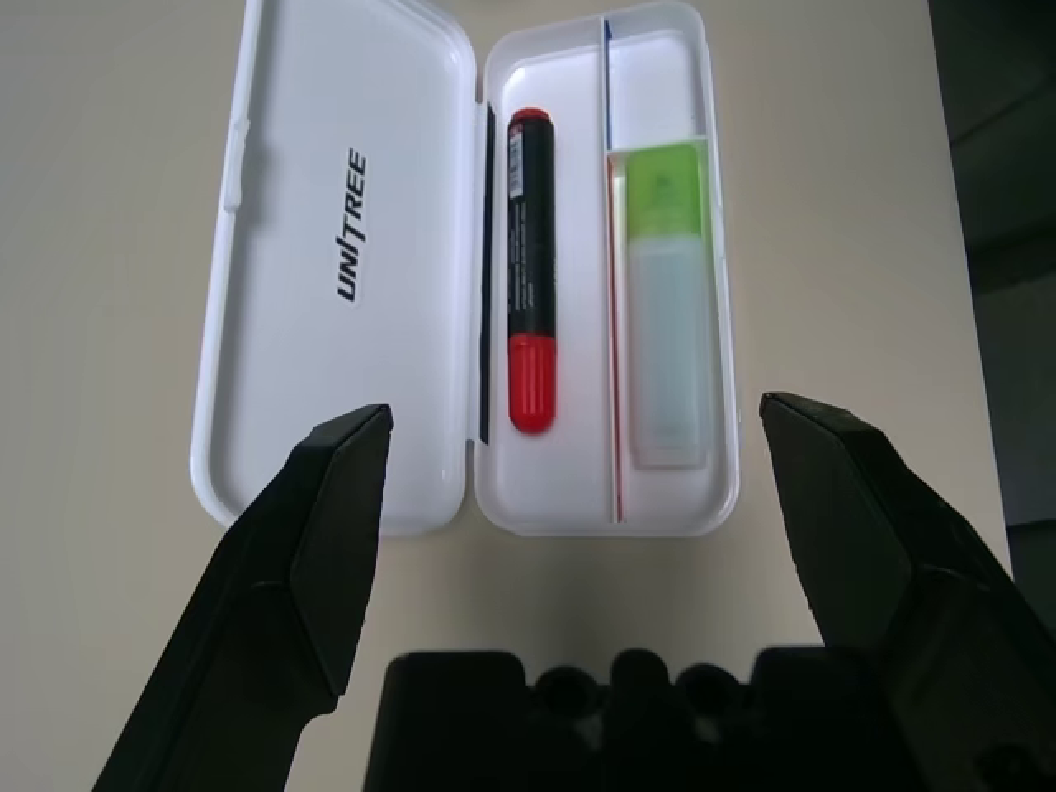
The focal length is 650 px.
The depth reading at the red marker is 24 centimetres.
